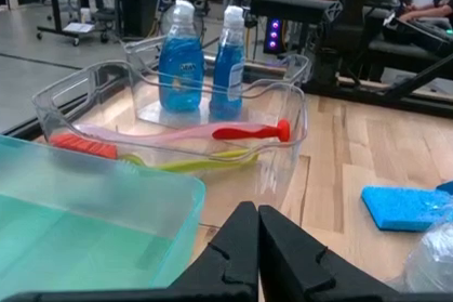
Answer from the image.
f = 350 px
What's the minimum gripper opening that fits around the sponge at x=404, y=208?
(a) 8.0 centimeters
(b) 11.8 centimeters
a
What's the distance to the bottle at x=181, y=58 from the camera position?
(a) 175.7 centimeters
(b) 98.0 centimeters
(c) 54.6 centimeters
c
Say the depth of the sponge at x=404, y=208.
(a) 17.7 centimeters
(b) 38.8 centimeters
b
